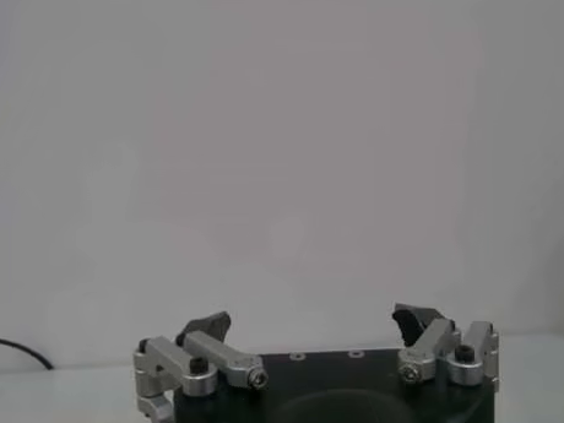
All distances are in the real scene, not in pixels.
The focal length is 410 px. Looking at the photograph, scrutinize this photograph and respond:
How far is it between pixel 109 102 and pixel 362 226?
14.25 inches

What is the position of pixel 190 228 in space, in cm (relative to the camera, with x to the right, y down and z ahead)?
(-12.3, 2.3, 54.8)

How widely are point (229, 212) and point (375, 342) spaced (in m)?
0.265

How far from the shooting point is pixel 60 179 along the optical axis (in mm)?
557

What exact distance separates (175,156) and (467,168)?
0.366m

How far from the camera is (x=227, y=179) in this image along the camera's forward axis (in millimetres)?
527

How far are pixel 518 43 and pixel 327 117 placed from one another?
0.749 ft

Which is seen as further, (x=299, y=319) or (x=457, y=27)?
(x=299, y=319)

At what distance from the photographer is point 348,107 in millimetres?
489

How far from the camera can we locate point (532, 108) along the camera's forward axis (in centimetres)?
46.4

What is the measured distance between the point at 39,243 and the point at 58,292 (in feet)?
0.249

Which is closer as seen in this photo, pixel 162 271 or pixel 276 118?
pixel 276 118

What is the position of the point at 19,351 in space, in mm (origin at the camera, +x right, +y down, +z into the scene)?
(-401, 213, 615)

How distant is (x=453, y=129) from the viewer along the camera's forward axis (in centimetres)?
48.0

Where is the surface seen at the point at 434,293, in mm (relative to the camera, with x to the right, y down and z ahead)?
(201, 108, 521)

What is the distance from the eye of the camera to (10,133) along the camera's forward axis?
21.85 inches

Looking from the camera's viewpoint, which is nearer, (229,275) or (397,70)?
(397,70)

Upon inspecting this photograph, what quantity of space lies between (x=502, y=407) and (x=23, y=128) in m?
0.659

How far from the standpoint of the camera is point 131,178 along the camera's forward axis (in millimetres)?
544

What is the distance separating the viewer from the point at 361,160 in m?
0.499

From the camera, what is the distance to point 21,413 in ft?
1.620
